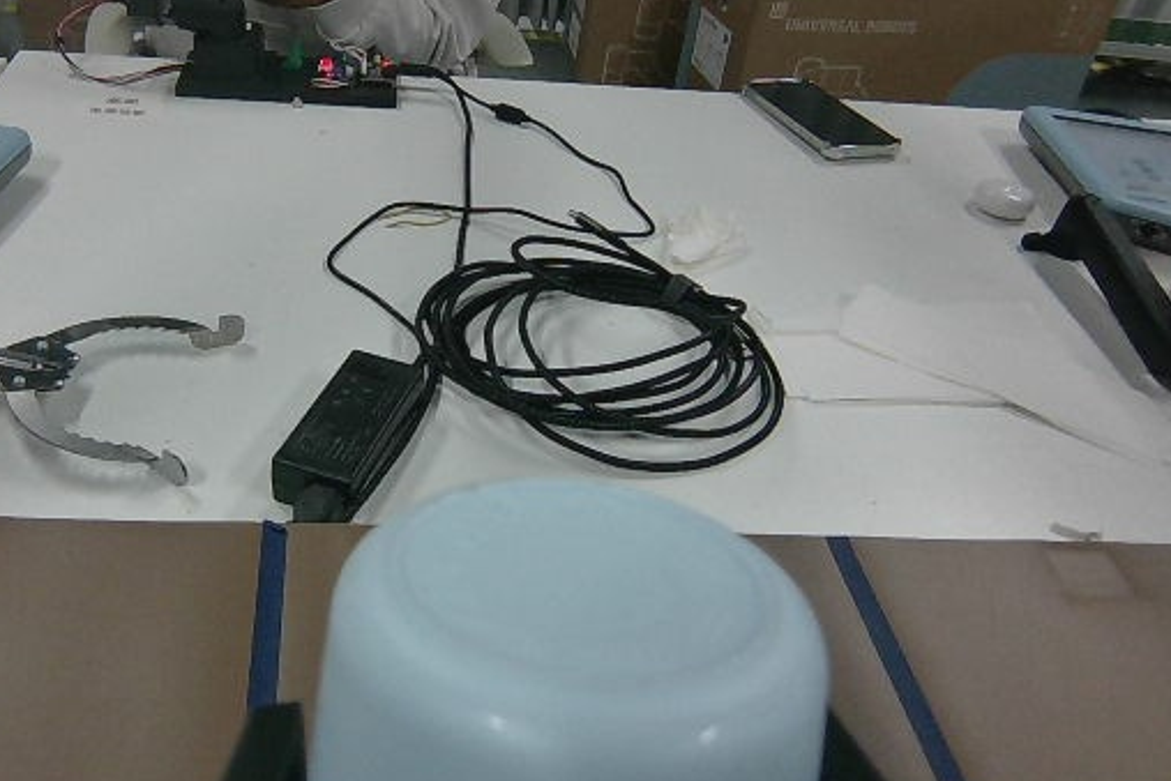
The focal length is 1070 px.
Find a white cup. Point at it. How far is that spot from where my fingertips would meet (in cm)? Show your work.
Where the fingertips would meet: pixel (535, 752), depth ≈ 16.0 cm
White cup: pixel (572, 713), depth ≈ 10.7 cm
Ahead = object depth - fingertip depth = 10.7 - 16.0 = -5.3 cm
Right of the fingertips ≈ 0.0 cm
Down from the fingertips ≈ -2.3 cm
Straight-line distance = √(ahead² + right² + down²) = √((-5.3)² + 0.0² + (-2.3)²) = 5.8 cm
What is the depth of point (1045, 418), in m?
0.67
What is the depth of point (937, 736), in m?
0.38
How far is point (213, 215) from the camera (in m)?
0.79
